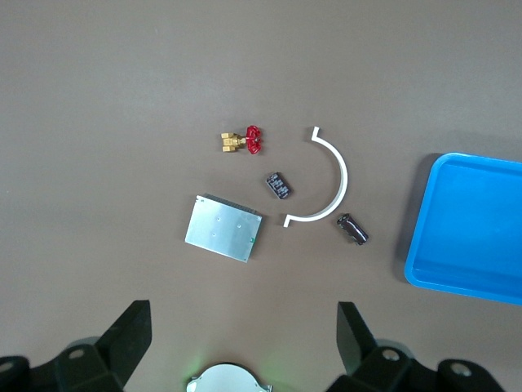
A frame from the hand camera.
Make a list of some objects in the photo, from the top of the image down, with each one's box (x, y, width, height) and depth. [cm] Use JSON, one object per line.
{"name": "white curved handle", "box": [284, 127, 64, 100], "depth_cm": 59.2}
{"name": "brass valve", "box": [221, 133, 25, 19], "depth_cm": 59.0}
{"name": "blue plastic tray", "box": [405, 153, 117, 152], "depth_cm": 61.5}
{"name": "black rectangular component", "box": [266, 172, 26, 27], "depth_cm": 59.6}
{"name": "silver metal box", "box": [185, 194, 77, 68], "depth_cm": 60.9}
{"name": "black capacitor", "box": [337, 214, 32, 31], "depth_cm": 60.3}

